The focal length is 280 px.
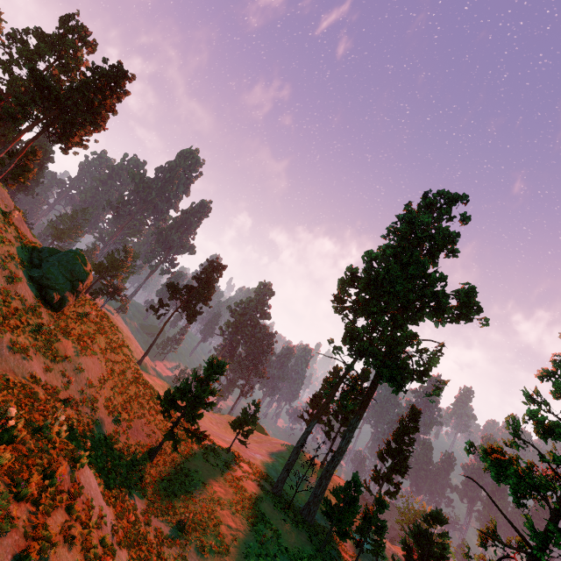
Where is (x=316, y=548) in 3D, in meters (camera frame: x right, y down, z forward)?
(2.79, 21.02, 22.02)

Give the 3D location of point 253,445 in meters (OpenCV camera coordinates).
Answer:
(-4.16, 25.72, 43.66)

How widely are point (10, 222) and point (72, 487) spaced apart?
15889mm

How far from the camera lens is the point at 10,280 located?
14.9 metres

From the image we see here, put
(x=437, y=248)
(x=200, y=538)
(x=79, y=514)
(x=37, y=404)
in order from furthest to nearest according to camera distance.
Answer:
(x=437, y=248)
(x=200, y=538)
(x=37, y=404)
(x=79, y=514)

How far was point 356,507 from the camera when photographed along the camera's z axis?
72.5ft

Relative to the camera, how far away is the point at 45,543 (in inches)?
244

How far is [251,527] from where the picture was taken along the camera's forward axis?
19953mm

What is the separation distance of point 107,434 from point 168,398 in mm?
4444

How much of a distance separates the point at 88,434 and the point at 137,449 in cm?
615

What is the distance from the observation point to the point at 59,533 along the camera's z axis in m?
7.07

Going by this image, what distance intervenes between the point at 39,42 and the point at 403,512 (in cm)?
11533

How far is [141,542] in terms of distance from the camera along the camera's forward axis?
13328 millimetres

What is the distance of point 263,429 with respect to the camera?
5984cm

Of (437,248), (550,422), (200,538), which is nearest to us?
(550,422)

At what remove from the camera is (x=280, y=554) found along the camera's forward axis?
62.6 ft

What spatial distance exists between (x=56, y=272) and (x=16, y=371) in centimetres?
814

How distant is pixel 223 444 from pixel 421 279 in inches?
1174

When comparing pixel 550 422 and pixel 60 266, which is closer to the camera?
pixel 550 422

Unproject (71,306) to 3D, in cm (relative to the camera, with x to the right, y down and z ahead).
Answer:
(-1537, 190, 2062)

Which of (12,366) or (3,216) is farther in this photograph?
(3,216)

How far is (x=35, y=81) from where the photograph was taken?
34.7m

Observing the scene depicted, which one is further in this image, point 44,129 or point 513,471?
point 44,129
